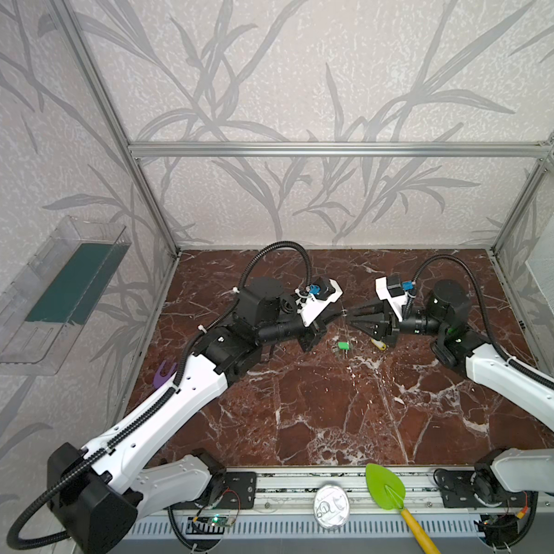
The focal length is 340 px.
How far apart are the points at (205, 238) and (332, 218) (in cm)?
47.1
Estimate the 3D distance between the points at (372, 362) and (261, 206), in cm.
61.6
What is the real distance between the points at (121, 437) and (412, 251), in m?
1.047
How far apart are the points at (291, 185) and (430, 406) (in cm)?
75.9
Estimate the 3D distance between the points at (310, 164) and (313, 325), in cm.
59.1
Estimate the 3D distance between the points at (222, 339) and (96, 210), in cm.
59.7
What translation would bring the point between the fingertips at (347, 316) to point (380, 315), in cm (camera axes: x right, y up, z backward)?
6.0, 0.7, 4.1
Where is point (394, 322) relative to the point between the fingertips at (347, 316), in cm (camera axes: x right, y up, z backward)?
8.7, -0.6, 4.4
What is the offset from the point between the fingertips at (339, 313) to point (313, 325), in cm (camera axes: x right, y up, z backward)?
-5.2, -1.3, 8.4
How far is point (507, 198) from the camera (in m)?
1.126
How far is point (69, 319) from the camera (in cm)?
59.7
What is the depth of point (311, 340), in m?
0.615
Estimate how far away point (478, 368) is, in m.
0.576
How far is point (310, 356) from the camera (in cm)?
96.9
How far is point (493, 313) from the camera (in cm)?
106.9
